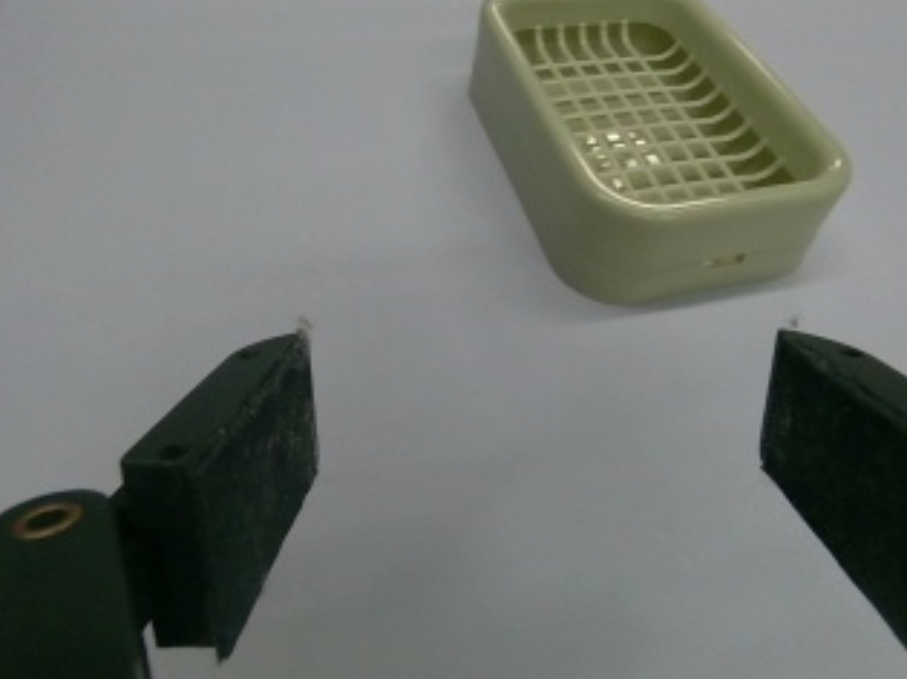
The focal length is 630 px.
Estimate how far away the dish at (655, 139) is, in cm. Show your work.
True size ≈ 9.2 cm
Opposite edges: (515, 193), (766, 71)
Size in the image = √((766 - 515)² + (193 - 71)²) = 279 px
Distance = focal length · true size / size in the image = 630 · 9.2 / 279 = 20.8 cm
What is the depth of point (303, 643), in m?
0.12
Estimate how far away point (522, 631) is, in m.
0.13
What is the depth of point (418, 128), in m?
0.22
